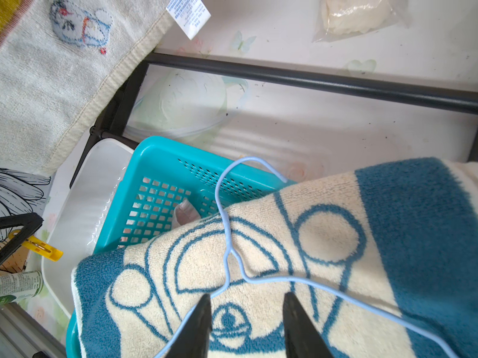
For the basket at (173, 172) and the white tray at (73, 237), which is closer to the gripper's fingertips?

basket

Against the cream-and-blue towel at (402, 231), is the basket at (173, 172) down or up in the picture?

up

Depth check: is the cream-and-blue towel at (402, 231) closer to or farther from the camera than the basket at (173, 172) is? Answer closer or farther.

closer

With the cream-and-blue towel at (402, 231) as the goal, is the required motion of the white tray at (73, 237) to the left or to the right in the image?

right

